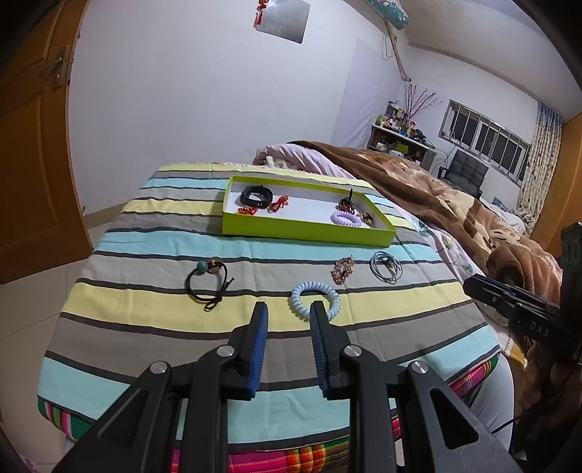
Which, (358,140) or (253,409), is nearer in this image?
(253,409)

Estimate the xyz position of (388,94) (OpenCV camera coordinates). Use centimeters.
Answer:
(118.9, -183.5, 196.5)

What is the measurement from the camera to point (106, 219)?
39.36 inches

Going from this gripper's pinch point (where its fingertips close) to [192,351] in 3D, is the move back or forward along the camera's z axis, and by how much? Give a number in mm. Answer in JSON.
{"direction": "forward", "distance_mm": 32}

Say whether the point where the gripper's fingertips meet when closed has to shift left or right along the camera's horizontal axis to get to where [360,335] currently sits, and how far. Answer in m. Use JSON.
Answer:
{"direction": "right", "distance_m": 0.074}

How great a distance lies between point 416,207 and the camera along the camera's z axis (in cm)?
72.3

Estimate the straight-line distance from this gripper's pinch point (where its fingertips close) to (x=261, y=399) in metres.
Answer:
0.083

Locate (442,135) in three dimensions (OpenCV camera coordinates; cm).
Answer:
(181.7, -134.6, 191.1)

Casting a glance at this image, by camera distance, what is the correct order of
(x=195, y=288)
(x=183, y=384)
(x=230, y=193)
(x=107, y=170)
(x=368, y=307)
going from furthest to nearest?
1. (x=107, y=170)
2. (x=230, y=193)
3. (x=368, y=307)
4. (x=195, y=288)
5. (x=183, y=384)

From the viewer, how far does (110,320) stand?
157mm

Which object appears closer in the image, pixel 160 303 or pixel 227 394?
pixel 227 394

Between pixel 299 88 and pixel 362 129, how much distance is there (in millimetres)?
1060

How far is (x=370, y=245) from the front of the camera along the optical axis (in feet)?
1.139

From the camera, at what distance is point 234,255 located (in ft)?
0.879

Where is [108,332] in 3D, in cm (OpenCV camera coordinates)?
(-16.6, 7.6, 14.7)

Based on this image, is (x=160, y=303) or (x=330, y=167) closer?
(x=160, y=303)

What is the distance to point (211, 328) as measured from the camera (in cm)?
18.6

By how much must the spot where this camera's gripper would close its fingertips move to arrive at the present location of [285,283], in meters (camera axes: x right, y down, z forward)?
(-0.002, 0.003, 0.120)

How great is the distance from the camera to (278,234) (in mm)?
308

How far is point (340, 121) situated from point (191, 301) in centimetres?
211.1

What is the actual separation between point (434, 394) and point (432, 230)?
66.2 centimetres

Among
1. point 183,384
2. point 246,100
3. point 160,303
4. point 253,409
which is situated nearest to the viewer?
point 183,384

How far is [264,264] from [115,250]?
0.200 m

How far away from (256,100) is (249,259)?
1.377 m

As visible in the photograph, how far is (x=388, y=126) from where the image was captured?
83.19 inches

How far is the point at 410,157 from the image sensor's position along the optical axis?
212.4cm

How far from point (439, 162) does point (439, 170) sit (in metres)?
0.330
